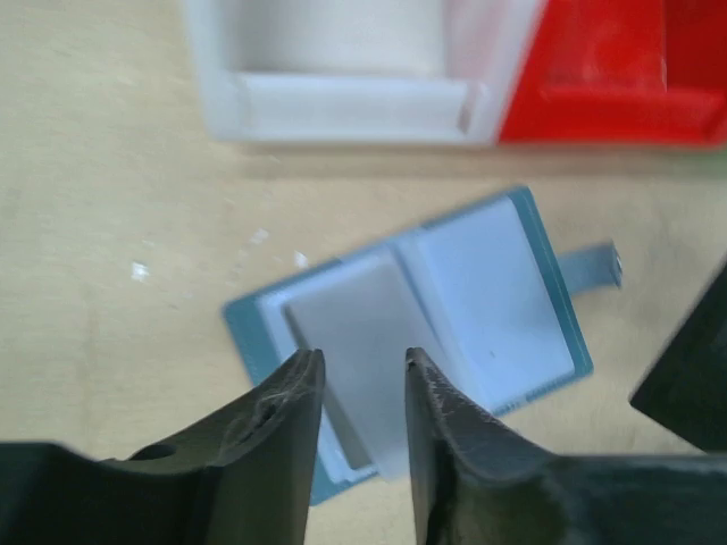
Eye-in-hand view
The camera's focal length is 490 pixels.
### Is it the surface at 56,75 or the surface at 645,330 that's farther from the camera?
surface at 645,330

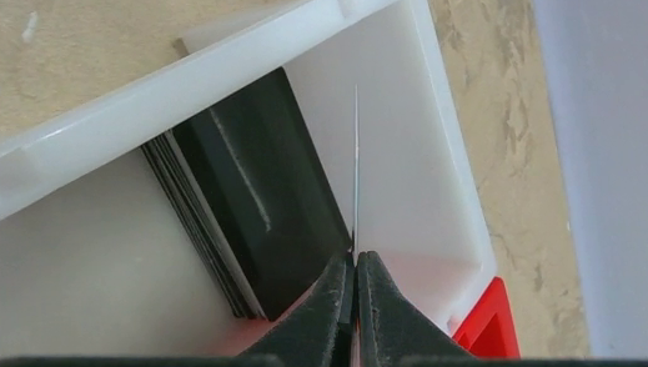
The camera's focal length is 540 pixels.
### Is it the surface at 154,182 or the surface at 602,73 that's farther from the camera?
surface at 602,73

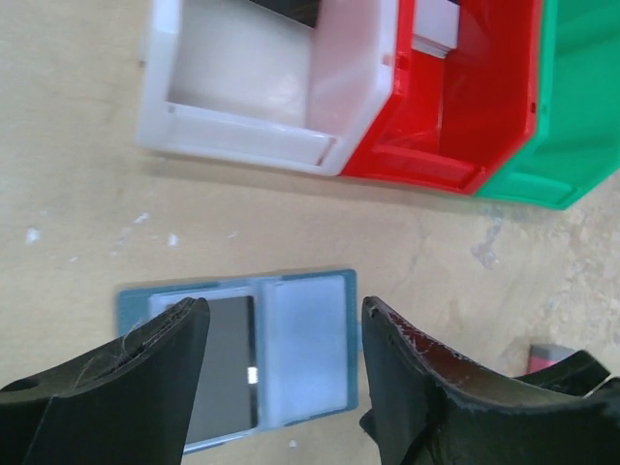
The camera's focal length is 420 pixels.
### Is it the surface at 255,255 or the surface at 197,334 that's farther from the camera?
surface at 255,255

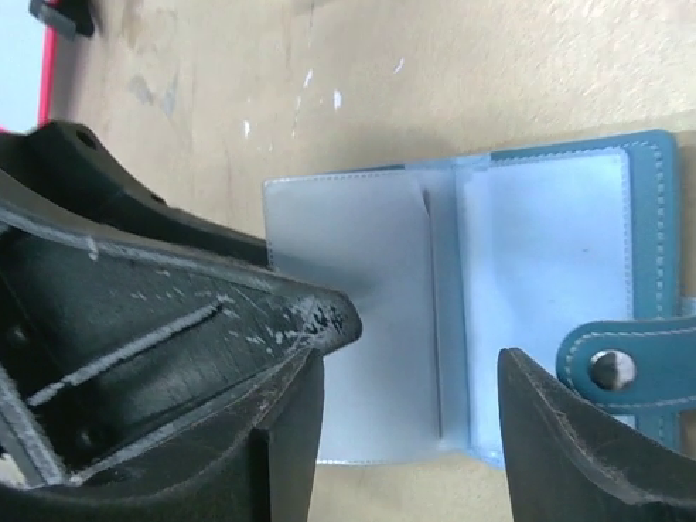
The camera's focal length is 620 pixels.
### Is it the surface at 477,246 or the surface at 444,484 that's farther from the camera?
surface at 444,484

